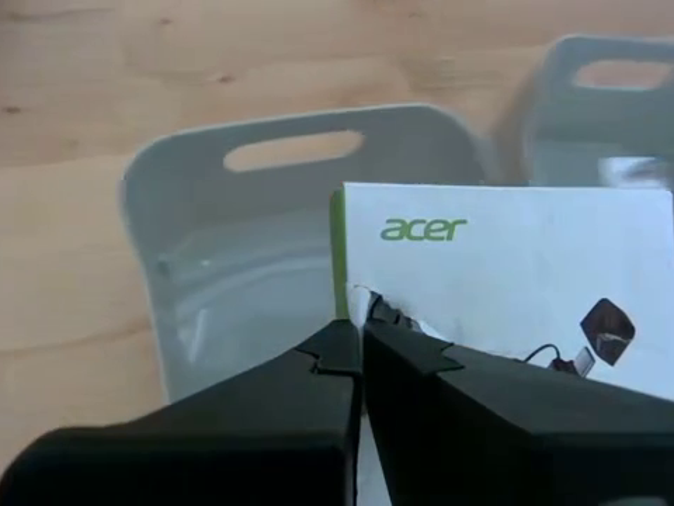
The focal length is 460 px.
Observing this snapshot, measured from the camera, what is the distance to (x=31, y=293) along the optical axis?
0.665 feet

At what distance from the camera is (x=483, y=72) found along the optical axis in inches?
12.34

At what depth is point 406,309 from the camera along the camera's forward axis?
0.11 meters

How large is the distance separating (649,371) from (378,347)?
72mm

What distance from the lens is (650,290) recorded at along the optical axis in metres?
0.11

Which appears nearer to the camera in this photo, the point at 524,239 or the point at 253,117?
the point at 524,239

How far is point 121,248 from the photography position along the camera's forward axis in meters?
0.22

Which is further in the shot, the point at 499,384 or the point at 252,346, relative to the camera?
the point at 252,346

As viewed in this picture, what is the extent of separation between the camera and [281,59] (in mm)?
276

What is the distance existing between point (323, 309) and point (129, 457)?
0.20 meters

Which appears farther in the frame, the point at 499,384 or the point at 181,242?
the point at 181,242

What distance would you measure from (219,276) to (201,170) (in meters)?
0.06

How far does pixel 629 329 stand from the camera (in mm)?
111

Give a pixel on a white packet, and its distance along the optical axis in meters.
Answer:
(517, 281), 0.111 meters

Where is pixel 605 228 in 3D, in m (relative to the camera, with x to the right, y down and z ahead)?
(0.064, -0.006, 0.112)

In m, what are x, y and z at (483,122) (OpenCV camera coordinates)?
(0.094, -0.084, 0.299)

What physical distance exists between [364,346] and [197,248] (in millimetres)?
153

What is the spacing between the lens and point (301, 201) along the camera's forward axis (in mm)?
234
